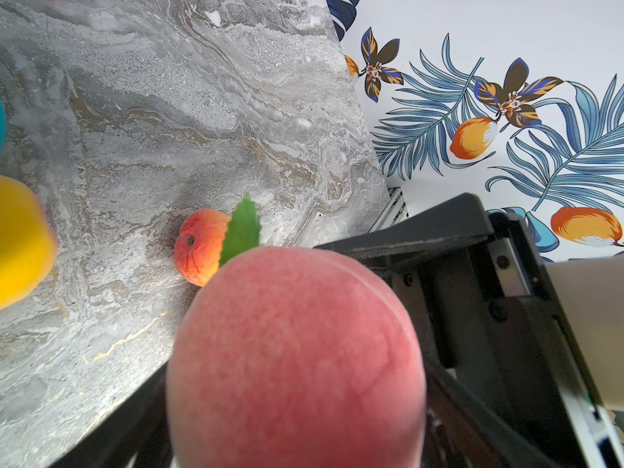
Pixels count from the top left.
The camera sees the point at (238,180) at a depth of 32.4 centimetres.
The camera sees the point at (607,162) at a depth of 45.4 centimetres.
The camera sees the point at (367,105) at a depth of 62.6 centimetres.
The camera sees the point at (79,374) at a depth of 20.7 centimetres.
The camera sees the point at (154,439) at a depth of 8.1 centimetres.
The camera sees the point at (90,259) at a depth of 21.4 centimetres.
